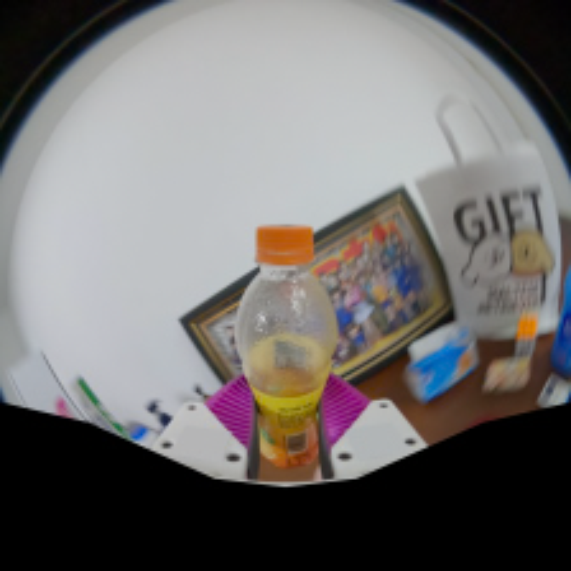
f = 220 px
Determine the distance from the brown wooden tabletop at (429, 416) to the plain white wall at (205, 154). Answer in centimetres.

75.0 centimetres

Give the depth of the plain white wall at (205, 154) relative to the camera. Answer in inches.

18.2 inches

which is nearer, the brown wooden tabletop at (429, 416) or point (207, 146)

the brown wooden tabletop at (429, 416)

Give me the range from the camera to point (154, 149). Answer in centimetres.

45.0 centimetres

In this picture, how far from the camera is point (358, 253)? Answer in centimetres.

47.0 centimetres

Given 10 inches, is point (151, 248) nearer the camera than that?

no

